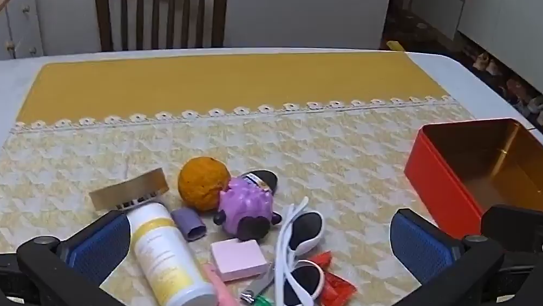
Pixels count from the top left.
Q: Which of the purple toy and the white bottle at <184, 292> is at the greater distance from the camera?
A: The purple toy
Q: the purple toy how wide
Measure in cm.
A: 5.6 cm
Q: Does the width of the pink block at <236, 261> exceed 8 cm?
A: No
Q: Camera distance of the pink block at <236, 261>, in cm?
A: 33.9 cm
